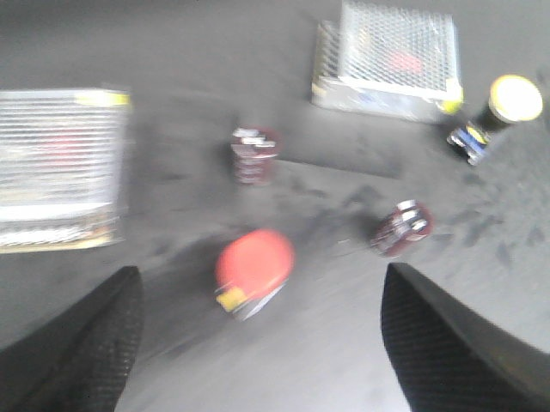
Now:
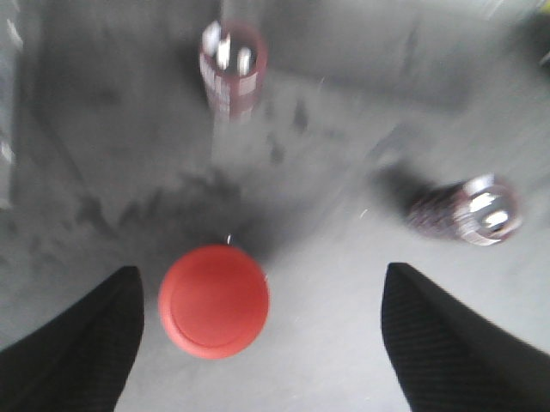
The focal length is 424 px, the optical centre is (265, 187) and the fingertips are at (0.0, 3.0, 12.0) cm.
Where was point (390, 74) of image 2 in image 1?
[351, 157]
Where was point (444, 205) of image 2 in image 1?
[388, 220]
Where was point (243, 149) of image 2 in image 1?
[260, 206]
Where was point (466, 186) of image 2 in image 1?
[399, 207]
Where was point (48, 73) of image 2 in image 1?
[137, 165]
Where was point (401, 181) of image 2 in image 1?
[365, 220]
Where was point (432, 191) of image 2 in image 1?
[383, 220]
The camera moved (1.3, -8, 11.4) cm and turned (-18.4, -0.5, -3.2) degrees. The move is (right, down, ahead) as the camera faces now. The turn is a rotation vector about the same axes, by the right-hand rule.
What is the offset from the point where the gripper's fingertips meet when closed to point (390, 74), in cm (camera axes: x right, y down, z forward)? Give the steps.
Match in image 1: (351, 157)
Lens distortion: small
Without the rotation = (351, 157) rotated by (18.4, 0.5, 3.2) degrees = (367, 17)
Parallax in y = 17 - 74 = -57 px
Pixels from centre = 17 - 187 = -170 px
Depth = (focal length · move down - pixels from centre · move ahead) / parallax = (424 · (-8) - (-170) · 11.4) / (-57) = (-3392 - (-1938)) / (-57) = -1454 / (-57) = 25.5 cm
Right of the camera = (x - centre x) · depth / focal length = (390 - 265) · 25.5 / 424 = 7.5 cm
Down from the camera = (y - centre y) · depth / focal length = (74 - 187) · 25.5 / 424 = -6.8 cm
Offset = (right, down, depth) - fingertips = (7.5, -6.8, 25.5) - (0.0, 3.0, 12.0) = (7.5, -9.8, 13.5) cm
Between the fingers? no
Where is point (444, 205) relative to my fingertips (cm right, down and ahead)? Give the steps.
Match in image 1: (388, 220)
Lens distortion: small
Without the rotation = (388, 220) rotated by (18.4, 0.5, 3.2) degrees = (397, 89)
Parallax in y = 89 - 205 = -116 px
Pixels from centre = 89 - 187 = -98 px
Depth = (focal length · move down - pixels from centre · move ahead) / parallax = (424 · (-8) - (-98) · 11.4) / (-116) = (-3392 - (-1117.2)) / (-116) = -2274.8 / (-116) = 19.6 cm
Right of the camera = (x - centre x) · depth / focal length = (444 - 265) · 19.6 / 424 = 8.3 cm
Down from the camera = (y - centre y) · depth / focal length = (205 - 187) · 19.6 / 424 = 0.8 cm
Offset = (right, down, depth) - fingertips = (8.3, 0.8, 19.6) - (0.0, 3.0, 12.0) = (8.3, -2.2, 7.6) cm
Between the fingers? no
